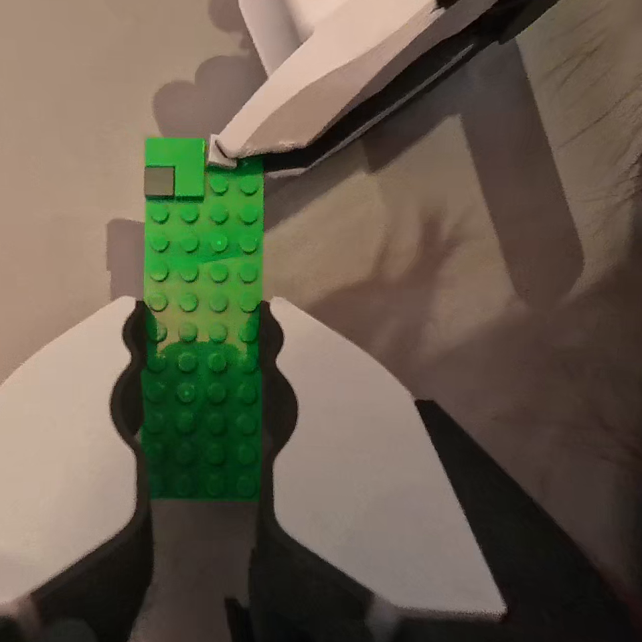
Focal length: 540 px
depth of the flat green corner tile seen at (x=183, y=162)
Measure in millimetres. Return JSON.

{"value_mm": 141}

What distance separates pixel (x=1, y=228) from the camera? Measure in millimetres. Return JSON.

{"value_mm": 150}

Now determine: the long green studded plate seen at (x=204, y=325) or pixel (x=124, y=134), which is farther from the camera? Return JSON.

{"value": "pixel (x=124, y=134)"}

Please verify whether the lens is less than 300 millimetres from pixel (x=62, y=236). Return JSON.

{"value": true}

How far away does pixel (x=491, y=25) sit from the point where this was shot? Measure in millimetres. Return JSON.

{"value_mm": 185}

